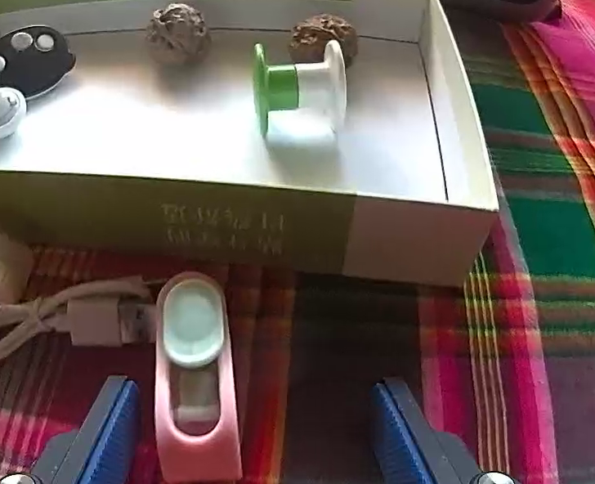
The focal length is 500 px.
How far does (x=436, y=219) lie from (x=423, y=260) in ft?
0.057

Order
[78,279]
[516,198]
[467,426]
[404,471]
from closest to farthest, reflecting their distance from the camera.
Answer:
[404,471] → [467,426] → [78,279] → [516,198]

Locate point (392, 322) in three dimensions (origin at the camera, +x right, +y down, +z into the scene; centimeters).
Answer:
(2.7, 2.3, 14.1)

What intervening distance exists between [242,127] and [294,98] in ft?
0.087

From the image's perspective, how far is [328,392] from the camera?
12.7 centimetres

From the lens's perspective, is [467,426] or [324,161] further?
[324,161]

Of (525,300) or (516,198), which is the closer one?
(525,300)

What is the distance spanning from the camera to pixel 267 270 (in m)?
0.150

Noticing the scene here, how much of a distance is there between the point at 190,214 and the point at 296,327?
1.67 inches

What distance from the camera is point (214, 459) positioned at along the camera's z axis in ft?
0.331

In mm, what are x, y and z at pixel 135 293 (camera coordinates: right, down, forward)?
(-43, 14, 129)

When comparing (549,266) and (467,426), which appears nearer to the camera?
(467,426)

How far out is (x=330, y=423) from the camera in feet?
0.399

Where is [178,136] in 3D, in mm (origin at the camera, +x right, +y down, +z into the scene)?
(-45, -40, 185)

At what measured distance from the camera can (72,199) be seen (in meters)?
0.130

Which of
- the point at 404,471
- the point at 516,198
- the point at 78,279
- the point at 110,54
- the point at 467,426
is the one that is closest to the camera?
the point at 404,471

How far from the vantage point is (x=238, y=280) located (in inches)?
5.80

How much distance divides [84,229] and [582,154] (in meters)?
0.199

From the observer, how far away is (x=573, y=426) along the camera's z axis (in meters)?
0.120

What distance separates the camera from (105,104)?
198mm

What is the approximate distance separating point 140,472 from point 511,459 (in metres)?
0.096

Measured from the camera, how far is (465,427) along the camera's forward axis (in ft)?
0.398

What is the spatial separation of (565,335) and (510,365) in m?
0.024
